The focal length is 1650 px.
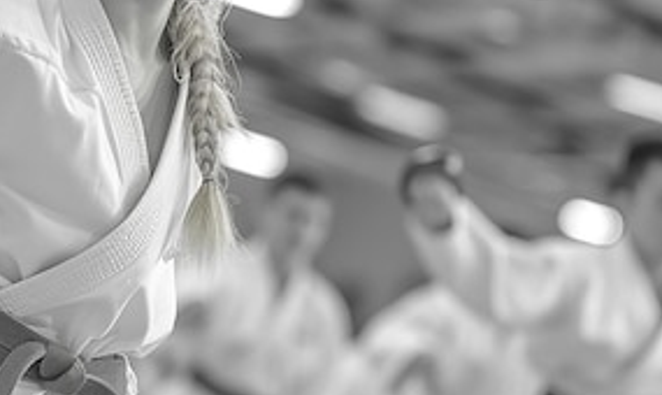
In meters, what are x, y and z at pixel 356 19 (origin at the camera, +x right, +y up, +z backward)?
(0.27, 1.91, -17.83)

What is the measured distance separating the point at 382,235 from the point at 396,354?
17.8 m

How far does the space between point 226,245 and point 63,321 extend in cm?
41

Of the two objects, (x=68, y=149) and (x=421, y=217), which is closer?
(x=68, y=149)

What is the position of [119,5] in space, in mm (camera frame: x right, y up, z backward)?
(-326, 296, -2536)

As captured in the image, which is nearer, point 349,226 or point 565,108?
point 565,108

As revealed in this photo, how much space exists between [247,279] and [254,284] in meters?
0.05

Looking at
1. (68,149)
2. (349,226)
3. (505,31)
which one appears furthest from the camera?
(349,226)

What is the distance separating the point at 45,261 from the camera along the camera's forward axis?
7.79ft

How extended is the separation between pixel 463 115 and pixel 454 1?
4.32 meters

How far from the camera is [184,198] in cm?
259

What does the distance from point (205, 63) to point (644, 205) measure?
2.80m

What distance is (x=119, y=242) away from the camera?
2.40 meters

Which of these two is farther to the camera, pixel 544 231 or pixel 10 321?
pixel 544 231

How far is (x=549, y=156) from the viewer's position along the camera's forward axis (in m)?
20.1

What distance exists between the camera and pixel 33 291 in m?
2.36

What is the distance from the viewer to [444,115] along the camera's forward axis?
842 inches

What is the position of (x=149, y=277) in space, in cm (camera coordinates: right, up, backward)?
(-28, -12, -250)

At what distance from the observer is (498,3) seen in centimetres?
1631

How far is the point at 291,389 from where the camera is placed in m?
7.93

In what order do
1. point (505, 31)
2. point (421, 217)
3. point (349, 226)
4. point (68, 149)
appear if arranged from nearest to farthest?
point (68, 149) → point (421, 217) → point (505, 31) → point (349, 226)

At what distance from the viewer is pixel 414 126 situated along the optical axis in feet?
73.3

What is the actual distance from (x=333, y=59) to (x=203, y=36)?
18106 millimetres
